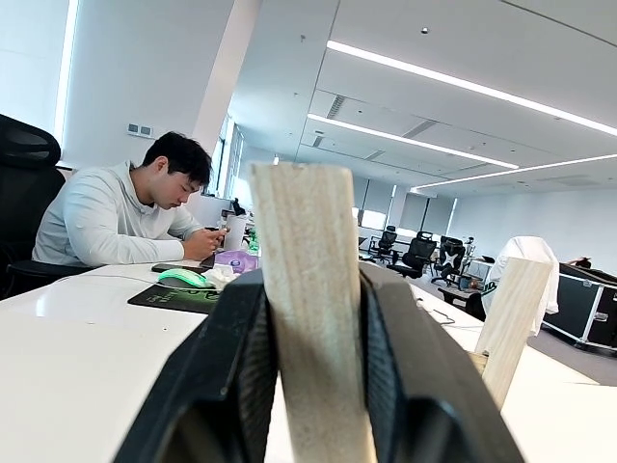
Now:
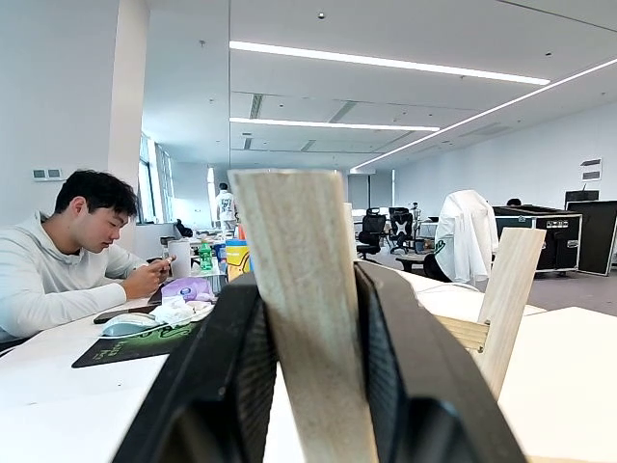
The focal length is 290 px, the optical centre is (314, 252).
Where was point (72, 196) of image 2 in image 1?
[158, 154]
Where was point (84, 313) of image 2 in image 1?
[145, 260]
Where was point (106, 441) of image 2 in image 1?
[146, 374]
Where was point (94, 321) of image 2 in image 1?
[152, 269]
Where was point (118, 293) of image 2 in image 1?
[176, 250]
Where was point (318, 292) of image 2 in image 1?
moved
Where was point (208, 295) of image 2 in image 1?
hidden
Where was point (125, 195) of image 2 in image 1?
[203, 165]
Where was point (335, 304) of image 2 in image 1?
moved
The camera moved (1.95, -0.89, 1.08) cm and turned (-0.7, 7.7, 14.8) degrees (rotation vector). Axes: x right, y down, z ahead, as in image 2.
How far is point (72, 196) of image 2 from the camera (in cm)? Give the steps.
Match in image 1: (158, 154)
Lens distortion: small
Without the rotation = (158, 154) rotated by (0.7, -7.7, -14.8) degrees = (80, 193)
Shift in x = 80 − 72 = 8 px, too small to triangulate
Depth ≈ 85.1 cm
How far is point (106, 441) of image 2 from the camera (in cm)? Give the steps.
Match in image 1: (146, 374)
Lens distortion: small
Without the rotation = (146, 374) rotated by (0.7, -7.7, -14.8) degrees = (132, 427)
Shift in x = 132 − 106 = 26 px
Pixels from centre = 132 − 314 = -182 px
Depth = (focal length × move right − pixels from centre × move ahead) ÷ shift = (290 × 1.95 − (-182) × 1.08) ÷ 26 = (565.5 − (-196.56)) ÷ 26 = 762.06 ÷ 26 = 29.3 cm
